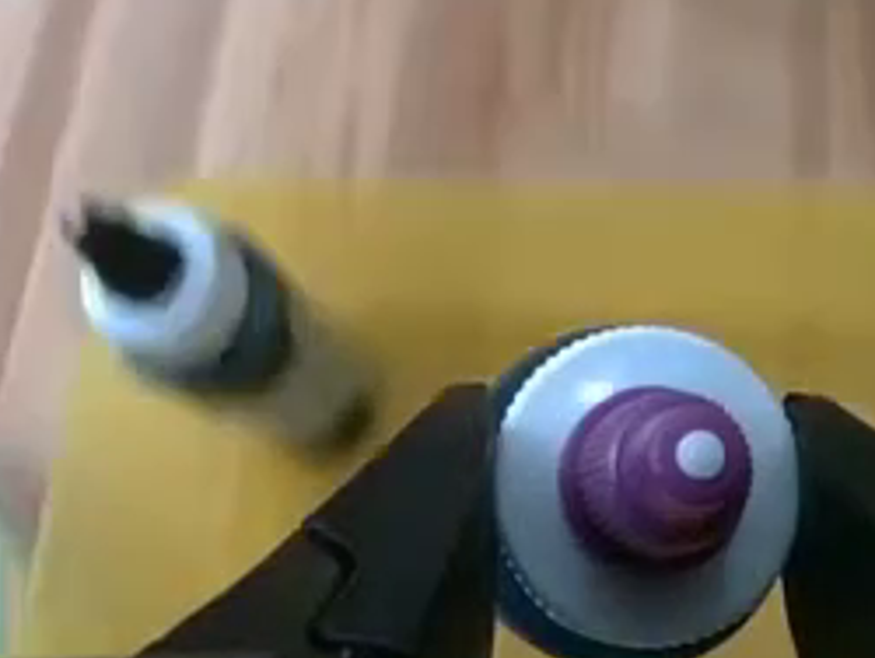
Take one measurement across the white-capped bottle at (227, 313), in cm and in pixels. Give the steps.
Physical span ≈ 3.1 cm
Edge pixels: (163, 383), (272, 265)
Span in the image = √((272 - 163)² + (383 - 265)²) = 161 px
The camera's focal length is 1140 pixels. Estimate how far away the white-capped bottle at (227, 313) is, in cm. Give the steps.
Distance = focal length × physical span / span in the image = 1140 × 3.1 / 161 = 22.0 cm
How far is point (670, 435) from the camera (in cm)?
8.4
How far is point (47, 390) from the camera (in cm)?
30.5
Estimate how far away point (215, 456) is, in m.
0.293
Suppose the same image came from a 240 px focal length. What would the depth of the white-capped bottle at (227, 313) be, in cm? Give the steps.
Distance = focal length × physical span / span in the image = 240 × 3.1 / 161 = 4.6 cm
